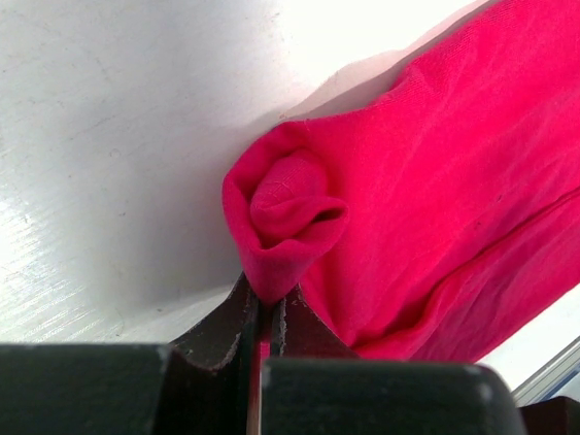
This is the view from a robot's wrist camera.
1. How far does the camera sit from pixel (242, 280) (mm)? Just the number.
128
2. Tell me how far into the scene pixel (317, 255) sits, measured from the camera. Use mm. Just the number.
126
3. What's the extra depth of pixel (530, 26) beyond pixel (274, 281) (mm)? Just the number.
28
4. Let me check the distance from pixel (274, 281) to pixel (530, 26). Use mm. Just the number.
134
